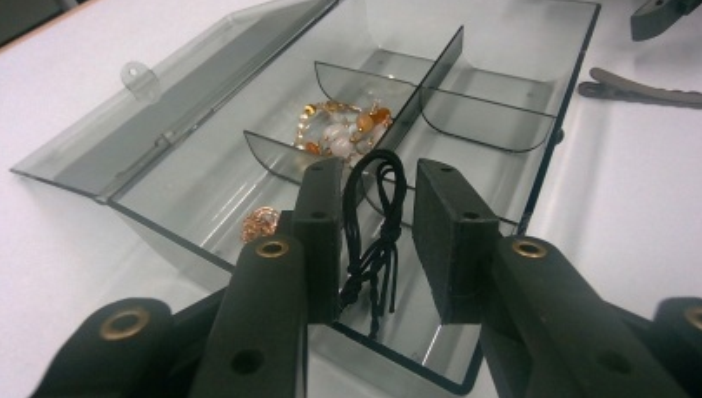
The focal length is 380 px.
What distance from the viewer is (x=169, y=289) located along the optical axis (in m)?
0.152

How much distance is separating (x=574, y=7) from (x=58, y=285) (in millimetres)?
259

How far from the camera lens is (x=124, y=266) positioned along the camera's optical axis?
16.2cm

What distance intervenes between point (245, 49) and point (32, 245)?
0.576ft

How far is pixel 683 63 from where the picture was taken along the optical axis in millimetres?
209

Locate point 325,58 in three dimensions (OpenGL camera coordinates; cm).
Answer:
(-1.4, 7.8, -20.9)

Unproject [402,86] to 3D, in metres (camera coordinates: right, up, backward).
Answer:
(0.024, 0.054, -0.180)

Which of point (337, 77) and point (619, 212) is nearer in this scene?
point (619, 212)

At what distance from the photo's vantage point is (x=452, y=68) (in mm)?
217

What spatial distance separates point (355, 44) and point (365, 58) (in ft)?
0.043

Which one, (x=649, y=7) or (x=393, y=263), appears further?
(x=649, y=7)

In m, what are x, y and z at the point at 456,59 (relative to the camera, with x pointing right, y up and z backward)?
(0.059, 0.079, -0.213)

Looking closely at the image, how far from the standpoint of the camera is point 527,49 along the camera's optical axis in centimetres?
19.7

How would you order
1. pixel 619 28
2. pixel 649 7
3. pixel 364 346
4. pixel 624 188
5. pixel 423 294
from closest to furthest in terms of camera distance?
pixel 364 346, pixel 423 294, pixel 624 188, pixel 649 7, pixel 619 28

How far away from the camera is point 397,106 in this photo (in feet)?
0.614

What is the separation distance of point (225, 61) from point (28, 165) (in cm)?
13.1

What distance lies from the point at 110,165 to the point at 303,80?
114 millimetres

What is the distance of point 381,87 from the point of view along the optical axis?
18.9 centimetres

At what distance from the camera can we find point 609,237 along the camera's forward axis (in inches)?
5.74

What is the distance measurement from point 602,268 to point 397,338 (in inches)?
3.17

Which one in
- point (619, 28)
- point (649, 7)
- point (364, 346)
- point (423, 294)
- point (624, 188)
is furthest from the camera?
point (619, 28)

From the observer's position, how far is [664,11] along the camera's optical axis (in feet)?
0.620

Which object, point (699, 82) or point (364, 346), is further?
point (699, 82)
